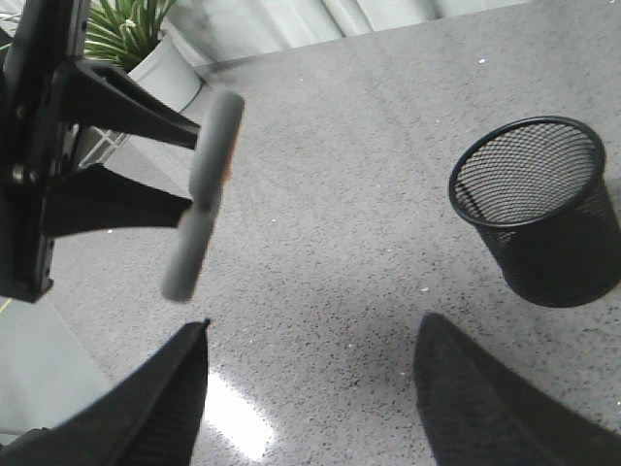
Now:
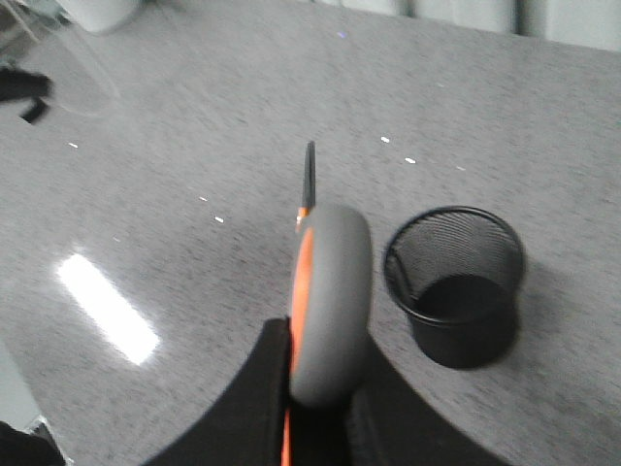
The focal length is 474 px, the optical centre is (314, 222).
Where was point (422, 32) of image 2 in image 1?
[454, 25]
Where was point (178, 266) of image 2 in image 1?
[258, 283]
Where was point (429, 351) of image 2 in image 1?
[529, 294]
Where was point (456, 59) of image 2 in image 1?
[493, 35]
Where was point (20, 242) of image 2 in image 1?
[117, 301]
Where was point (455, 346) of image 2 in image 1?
[553, 267]
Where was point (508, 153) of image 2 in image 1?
[569, 94]
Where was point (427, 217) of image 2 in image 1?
[488, 143]
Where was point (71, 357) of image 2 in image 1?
hidden
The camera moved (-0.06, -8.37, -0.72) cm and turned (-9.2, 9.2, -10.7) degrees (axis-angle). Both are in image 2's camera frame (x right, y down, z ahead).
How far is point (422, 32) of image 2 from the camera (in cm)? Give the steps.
Match in image 1: (454, 25)
Lens distortion: small
With the camera's turn undone = (454, 25) rotated by (9.2, -9.2, 10.7) degrees = (424, -36)
Shift in y = -36 - 32 = -68 px
Pixels from centre = -36 - 222 = -258 px
Depth = (focal length * move down - pixels from centre * move ahead) / shift = (474 * (-8.37) - (-258) * (-0.72)) / (-68) = (-3967.38 - 185.76) / (-68) = -4153.14 / (-68) = 61.1 cm
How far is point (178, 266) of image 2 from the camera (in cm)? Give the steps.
Match in image 1: (258, 283)
Lens distortion: small
With the camera's turn undone = (258, 283) rotated by (9.2, -9.2, 10.7) degrees = (176, 189)
Shift in y = 189 - 266 = -77 px
Pixels from centre = 189 - 222 = -33 px
Depth = (focal length * move down - pixels from centre * move ahead) / shift = (474 * (-8.37) - (-33) * (-0.72)) / (-77) = (-3967.38 - 23.76) / (-77) = -3991.14 / (-77) = 51.8 cm
